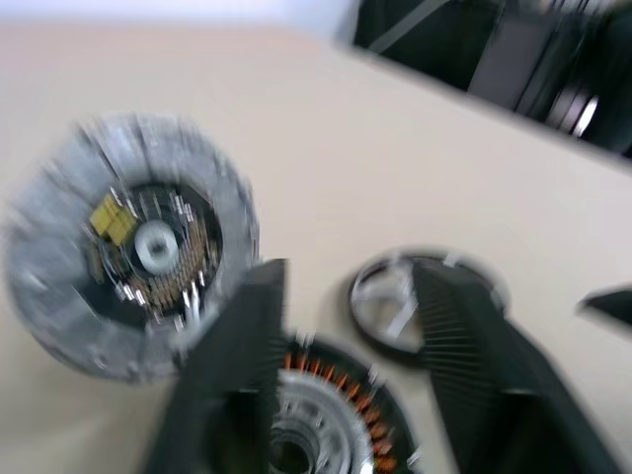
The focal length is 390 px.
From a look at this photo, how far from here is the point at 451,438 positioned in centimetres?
8.2

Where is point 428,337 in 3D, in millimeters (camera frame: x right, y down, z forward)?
(27, 23, 93)

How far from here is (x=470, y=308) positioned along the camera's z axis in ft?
0.25

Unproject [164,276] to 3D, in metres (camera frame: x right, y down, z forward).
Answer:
(-0.058, 0.014, 0.147)

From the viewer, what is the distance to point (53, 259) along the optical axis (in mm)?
118

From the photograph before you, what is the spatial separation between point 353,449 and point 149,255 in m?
0.11

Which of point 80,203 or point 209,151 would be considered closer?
point 80,203

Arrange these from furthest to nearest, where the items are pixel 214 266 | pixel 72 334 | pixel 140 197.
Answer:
1. pixel 214 266
2. pixel 140 197
3. pixel 72 334

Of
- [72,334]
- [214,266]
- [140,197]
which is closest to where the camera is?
[72,334]

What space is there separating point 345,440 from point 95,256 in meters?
0.11

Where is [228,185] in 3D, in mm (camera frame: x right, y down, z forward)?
(-36, -23, 160)

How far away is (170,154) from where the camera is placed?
0.14 m

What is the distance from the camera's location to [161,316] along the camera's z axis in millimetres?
144

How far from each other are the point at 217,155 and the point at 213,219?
0.03 metres

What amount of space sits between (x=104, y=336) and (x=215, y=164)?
0.243 feet

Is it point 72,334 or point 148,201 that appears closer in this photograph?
point 72,334

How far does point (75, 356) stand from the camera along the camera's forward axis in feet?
0.39

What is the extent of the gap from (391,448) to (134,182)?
14.0cm

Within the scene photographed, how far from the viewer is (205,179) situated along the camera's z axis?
0.498ft

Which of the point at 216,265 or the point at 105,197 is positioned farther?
the point at 216,265

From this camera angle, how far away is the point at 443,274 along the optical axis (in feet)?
0.30

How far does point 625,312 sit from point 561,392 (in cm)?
11.7

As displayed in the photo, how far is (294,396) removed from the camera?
161 millimetres
